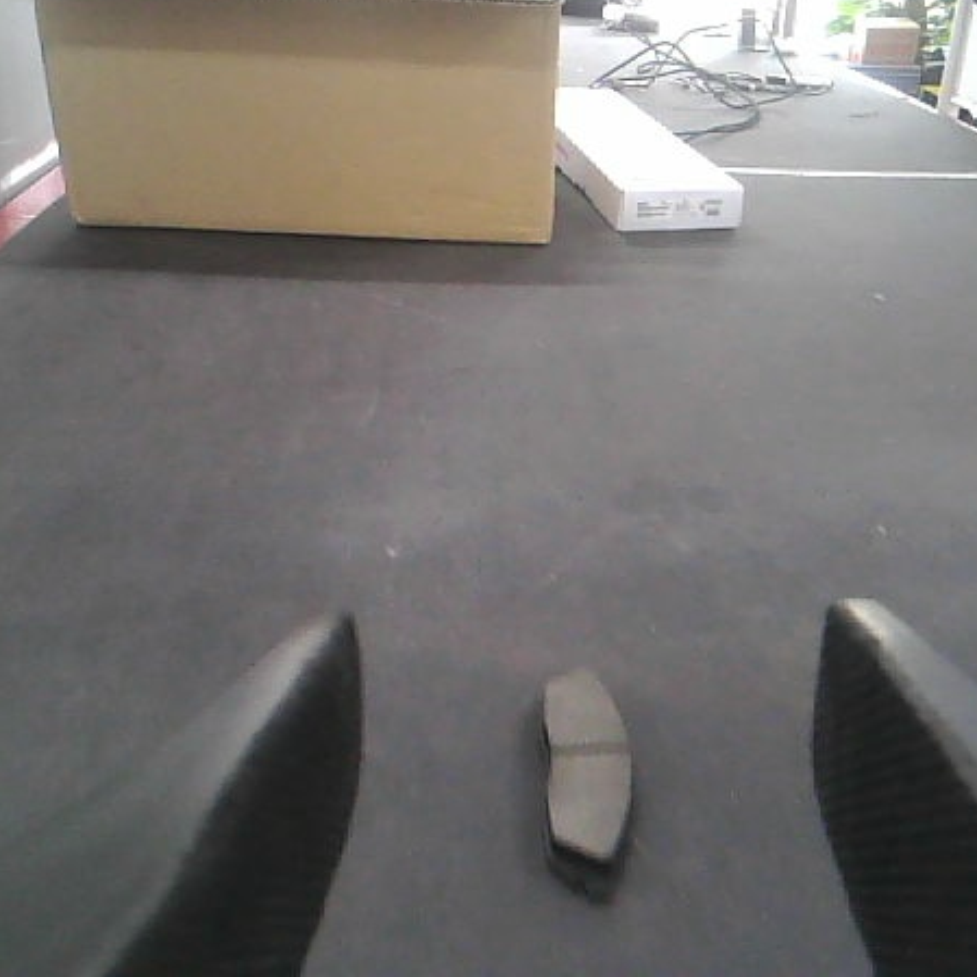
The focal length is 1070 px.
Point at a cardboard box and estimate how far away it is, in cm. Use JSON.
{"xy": [283, 96], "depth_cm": 98.1}
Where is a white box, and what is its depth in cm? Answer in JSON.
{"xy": [647, 181], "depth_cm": 114.2}
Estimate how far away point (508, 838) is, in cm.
40.5
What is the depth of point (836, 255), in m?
1.100
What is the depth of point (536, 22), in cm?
96.9
